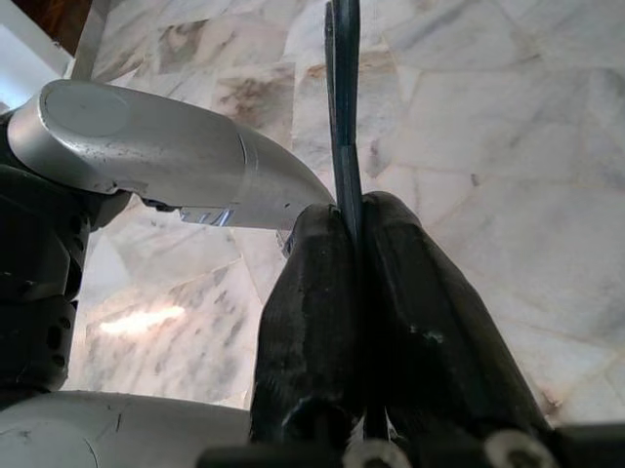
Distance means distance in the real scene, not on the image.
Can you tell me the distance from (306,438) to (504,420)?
0.106ft

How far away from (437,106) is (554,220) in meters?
0.36

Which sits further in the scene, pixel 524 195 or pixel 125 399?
pixel 524 195

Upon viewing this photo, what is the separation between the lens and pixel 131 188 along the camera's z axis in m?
0.27

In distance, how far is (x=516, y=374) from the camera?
0.07m

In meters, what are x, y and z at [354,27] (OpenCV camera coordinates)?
(0.008, -0.041, 0.078)

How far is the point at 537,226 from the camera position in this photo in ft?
2.69

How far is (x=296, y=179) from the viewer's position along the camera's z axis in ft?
1.14

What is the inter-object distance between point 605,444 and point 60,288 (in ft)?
0.88

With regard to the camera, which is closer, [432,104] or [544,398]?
[544,398]

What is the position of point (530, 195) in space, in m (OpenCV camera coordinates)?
(0.463, -0.077, 0.836)

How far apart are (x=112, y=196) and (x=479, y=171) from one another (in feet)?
2.58

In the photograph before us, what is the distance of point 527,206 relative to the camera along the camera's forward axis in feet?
2.73

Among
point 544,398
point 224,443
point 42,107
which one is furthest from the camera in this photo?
point 544,398

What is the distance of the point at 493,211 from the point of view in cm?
84.0

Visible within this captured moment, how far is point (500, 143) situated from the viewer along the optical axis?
0.87m

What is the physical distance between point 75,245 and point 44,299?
0.121 ft

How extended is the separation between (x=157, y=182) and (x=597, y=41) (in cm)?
103.2

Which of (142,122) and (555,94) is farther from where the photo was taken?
(555,94)

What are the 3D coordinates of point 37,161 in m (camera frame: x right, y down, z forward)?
(-0.169, -0.043, 0.239)

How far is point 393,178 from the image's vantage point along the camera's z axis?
35.55 inches

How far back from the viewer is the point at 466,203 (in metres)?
0.85

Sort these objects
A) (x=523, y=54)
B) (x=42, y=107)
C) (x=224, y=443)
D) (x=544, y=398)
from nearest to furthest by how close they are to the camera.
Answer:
(x=224, y=443) < (x=42, y=107) < (x=544, y=398) < (x=523, y=54)
